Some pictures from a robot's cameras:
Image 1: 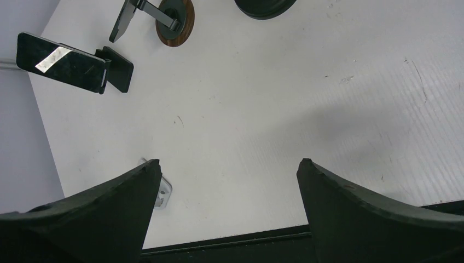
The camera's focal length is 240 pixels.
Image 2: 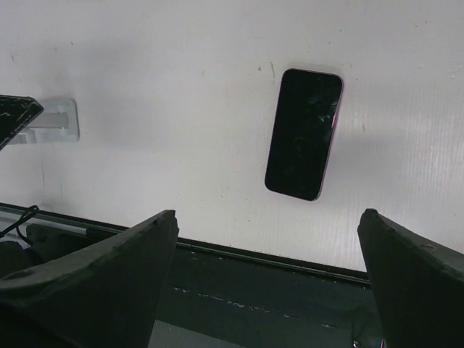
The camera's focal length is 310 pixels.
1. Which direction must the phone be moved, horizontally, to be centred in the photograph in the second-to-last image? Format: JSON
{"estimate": "right"}
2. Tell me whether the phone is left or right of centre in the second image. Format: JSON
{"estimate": "right"}
